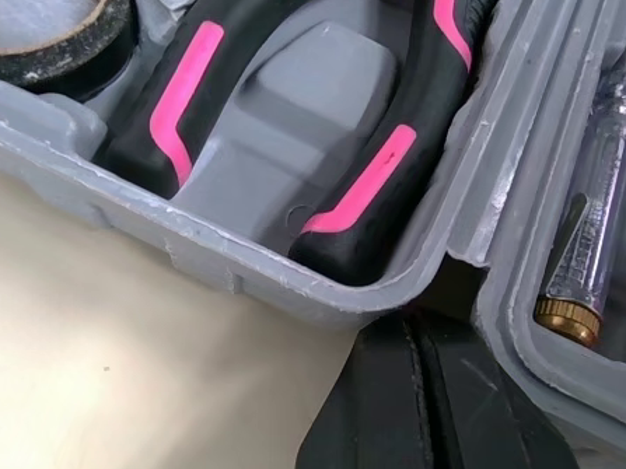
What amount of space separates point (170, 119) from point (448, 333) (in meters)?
0.056

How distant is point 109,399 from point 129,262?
0.082 ft

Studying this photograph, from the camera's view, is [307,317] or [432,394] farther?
[307,317]

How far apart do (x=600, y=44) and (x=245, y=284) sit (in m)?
0.090

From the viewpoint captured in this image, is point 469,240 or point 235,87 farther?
point 235,87

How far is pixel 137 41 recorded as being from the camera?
0.112 metres

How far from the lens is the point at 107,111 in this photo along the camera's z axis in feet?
0.357

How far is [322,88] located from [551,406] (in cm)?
7.2

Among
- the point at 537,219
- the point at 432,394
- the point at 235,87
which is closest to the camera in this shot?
the point at 432,394

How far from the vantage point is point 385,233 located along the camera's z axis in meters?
0.090

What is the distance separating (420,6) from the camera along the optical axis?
11.8cm

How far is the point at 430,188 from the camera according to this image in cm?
9.5

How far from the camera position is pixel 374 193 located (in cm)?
9.0

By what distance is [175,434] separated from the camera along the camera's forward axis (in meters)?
0.093

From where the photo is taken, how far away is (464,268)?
0.280ft

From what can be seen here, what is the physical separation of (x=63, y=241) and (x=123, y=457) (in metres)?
0.041

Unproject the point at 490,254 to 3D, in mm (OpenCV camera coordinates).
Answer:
(28, 3, 85)

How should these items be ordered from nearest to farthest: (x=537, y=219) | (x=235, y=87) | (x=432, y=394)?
(x=432, y=394) → (x=537, y=219) → (x=235, y=87)

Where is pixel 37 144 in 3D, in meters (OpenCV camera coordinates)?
(-0.039, -0.013, 0.082)

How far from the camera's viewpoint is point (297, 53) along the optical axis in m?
0.114

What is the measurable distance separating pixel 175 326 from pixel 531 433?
0.211 feet

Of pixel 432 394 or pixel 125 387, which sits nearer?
pixel 432 394

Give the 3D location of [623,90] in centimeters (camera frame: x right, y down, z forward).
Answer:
(6.8, -3.2, 11.7)
